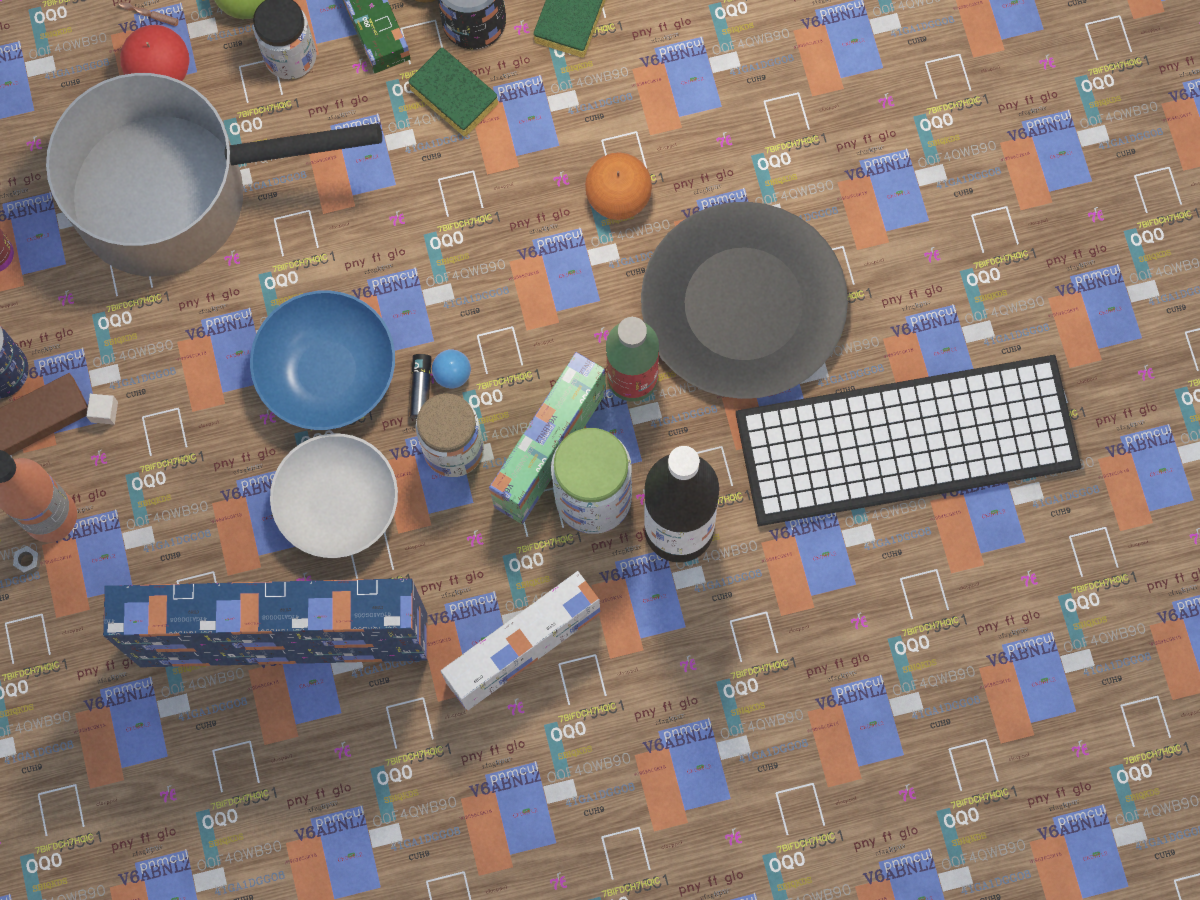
(1) what is distance of the box @ column 522, row 641 to the camera
A rough figure will do.
Solution: 2.6 m
(2) what is distance of the battery @ column 419, row 383 to the camera
A rough figure will do.
Solution: 2.7 m
(3) what is distance of the jar @ column 284, row 38 to the camera
A rough figure will do.
Solution: 2.8 m
(4) what is distance of the spot at column 314, row 457 to the camera
A rough figure will do.
Solution: 2.7 m
(5) what is distance of the spot at column 216, row 186 to the camera
A rough figure will do.
Solution: 2.8 m
(6) what is distance of the spot at column 601, row 556 to the camera
A rough figure will do.
Solution: 2.7 m
(7) Looking at this photo, what's the depth of the spot at column 774, row 275? A rough figure will do.
Solution: 2.8 m
(8) Find the distance between the jar @ column 284, row 38 and the battery @ column 419, row 383. A rough figure will do.
Solution: 0.4 m
